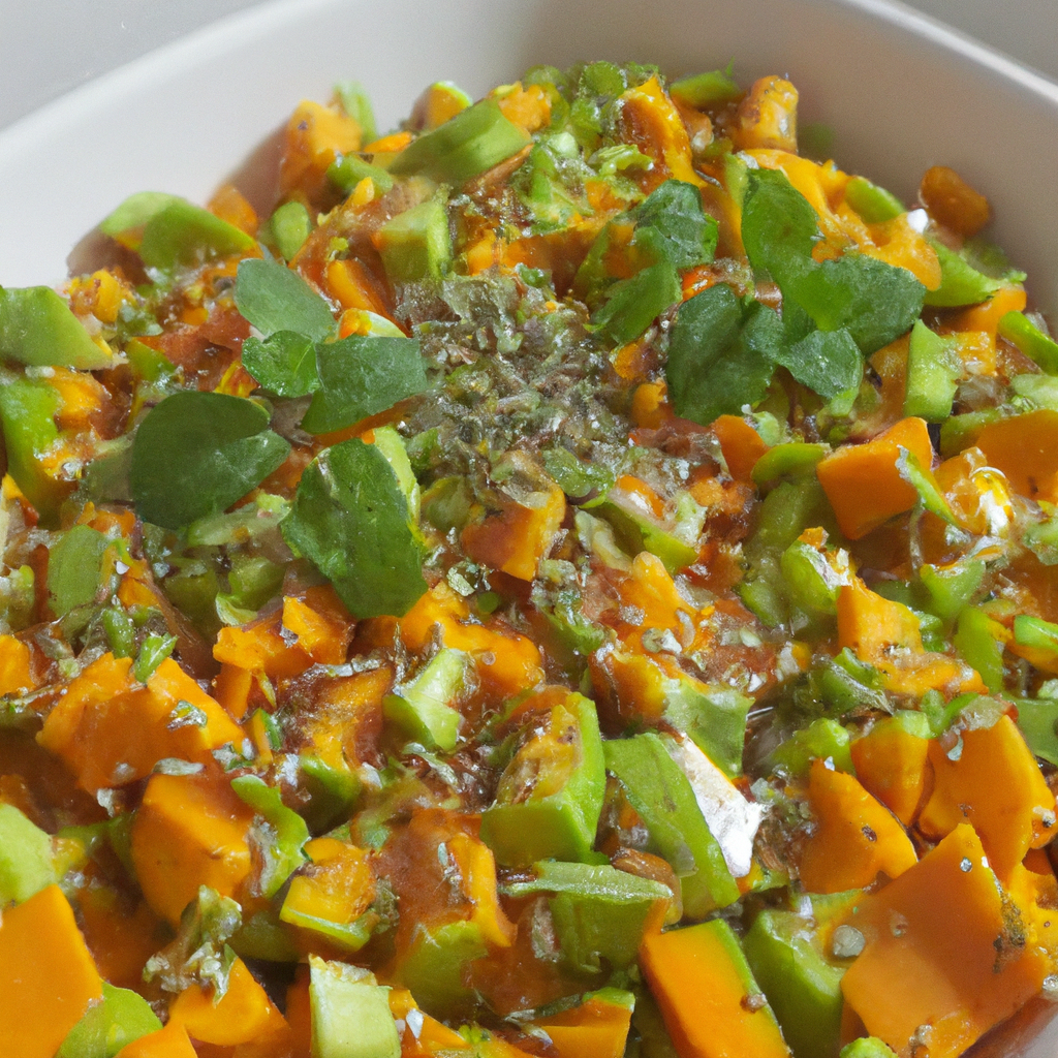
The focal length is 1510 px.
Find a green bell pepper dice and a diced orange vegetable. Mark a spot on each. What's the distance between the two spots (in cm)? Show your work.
Green bell pepper dice: pixel (672, 821), depth ≈ 17.3 cm
Diced orange vegetable: pixel (132, 721), depth ≈ 17.3 cm
Difference across the image ≈ 6.3 cm
Depth difference = 17.3 − 17.3 = 0.0 cm
Straight-line distance = √(difference across the image² + depth difference²) = √(6.3² + 0.0²) = 6.3 cm
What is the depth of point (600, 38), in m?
0.244
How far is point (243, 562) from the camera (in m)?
0.190
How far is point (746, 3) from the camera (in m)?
0.235
